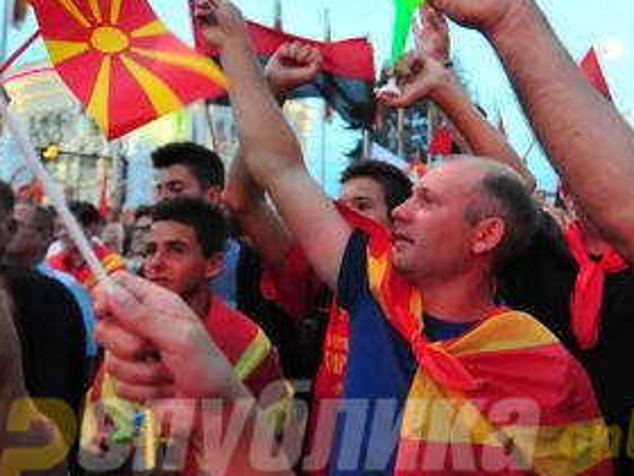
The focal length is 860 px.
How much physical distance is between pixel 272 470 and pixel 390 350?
1475 mm

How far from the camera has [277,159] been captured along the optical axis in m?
2.92

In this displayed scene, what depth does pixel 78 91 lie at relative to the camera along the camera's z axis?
12.0 feet

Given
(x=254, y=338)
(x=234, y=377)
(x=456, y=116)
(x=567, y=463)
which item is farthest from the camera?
(x=254, y=338)

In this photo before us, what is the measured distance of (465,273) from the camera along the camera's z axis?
2.90m

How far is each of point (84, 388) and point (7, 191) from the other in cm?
156

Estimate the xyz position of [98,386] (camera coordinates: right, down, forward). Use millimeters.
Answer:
(-916, 616, 3774)

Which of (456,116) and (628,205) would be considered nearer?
(628,205)

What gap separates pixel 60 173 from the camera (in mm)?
49411

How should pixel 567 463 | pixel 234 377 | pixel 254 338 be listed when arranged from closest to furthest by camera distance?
pixel 234 377
pixel 567 463
pixel 254 338

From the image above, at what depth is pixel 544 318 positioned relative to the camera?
3232mm

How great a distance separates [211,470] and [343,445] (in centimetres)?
155

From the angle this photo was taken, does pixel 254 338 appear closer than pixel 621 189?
No

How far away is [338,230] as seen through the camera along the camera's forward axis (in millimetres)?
2980

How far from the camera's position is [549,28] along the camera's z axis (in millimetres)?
1626

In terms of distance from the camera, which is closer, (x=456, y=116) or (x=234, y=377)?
(x=234, y=377)

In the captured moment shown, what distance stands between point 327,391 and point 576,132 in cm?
198

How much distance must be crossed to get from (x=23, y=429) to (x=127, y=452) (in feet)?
5.11

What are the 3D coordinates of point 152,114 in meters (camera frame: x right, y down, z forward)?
(-0.63, -0.48, 3.34)

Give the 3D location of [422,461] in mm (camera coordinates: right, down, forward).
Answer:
(303, 626, 2507)

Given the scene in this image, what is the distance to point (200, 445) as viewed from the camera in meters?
1.35

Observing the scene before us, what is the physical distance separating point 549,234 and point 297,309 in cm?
151

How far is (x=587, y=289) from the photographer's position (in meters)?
2.94
